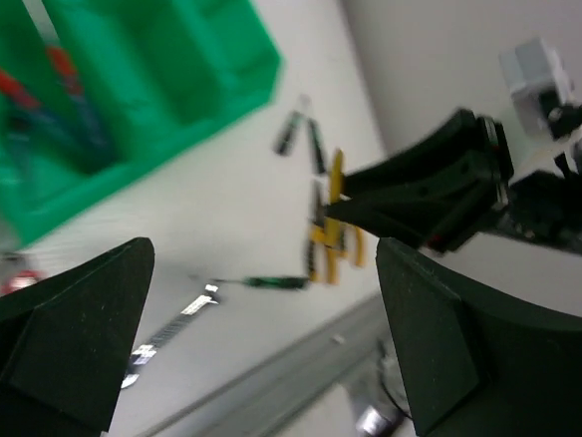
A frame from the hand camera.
<question>Swinging the camera right or left: which one points it more at the wrench near (146,351)?
A: right
B: left</question>
<answer>B</answer>
<question>If one arm comes in from the left edge of the photo and another from the right, which arm is farther from the wrench near (146,351), left or right?
A: right
B: left</question>
<answer>A</answer>
<question>Would nudging the camera rightward bring the green tray near (168,43) closer to the middle of the view?
A: yes
B: no</question>
<answer>B</answer>
